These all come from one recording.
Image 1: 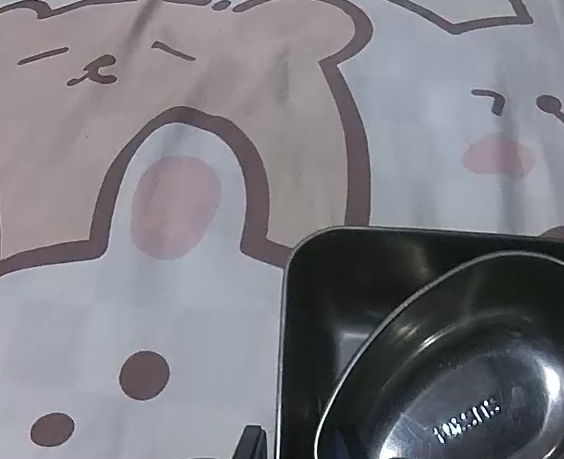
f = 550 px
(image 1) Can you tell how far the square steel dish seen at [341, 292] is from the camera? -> 0.186 m.
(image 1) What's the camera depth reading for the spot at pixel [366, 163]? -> 0.271 m.
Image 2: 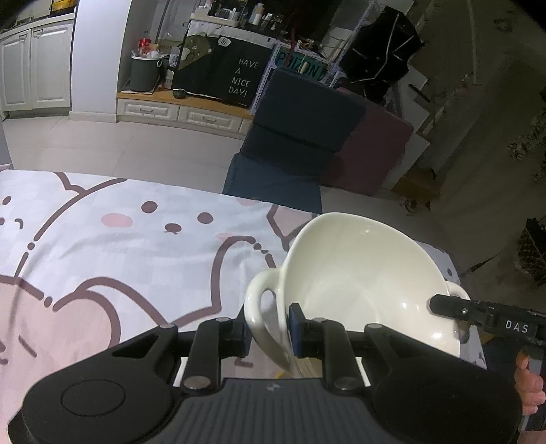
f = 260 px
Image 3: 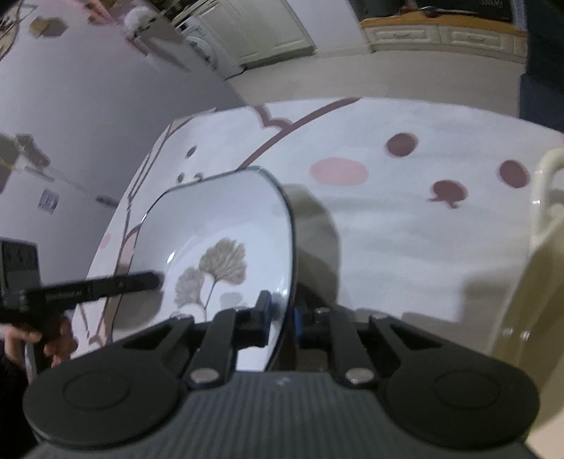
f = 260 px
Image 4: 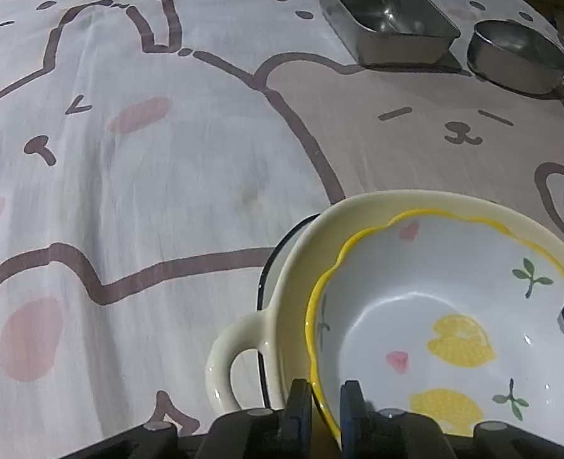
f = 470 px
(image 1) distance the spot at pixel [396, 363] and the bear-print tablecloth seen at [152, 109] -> 0.208 m.
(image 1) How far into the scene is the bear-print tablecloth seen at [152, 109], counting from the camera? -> 0.300 m.
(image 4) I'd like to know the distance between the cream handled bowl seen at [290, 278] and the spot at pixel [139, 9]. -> 0.374 m.
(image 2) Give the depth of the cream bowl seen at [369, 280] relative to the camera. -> 0.204 m.
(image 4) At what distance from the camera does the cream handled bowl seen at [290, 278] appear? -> 0.180 m.
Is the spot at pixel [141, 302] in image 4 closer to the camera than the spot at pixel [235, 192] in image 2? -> Yes.
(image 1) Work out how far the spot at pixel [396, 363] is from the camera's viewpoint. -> 0.162 m.
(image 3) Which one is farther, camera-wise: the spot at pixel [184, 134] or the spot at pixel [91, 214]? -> The spot at pixel [91, 214].
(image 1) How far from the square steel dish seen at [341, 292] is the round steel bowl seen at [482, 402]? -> 0.061 m.
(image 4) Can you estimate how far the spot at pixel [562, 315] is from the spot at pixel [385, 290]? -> 0.092 m.
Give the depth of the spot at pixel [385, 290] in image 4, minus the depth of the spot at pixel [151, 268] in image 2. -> -0.079 m.
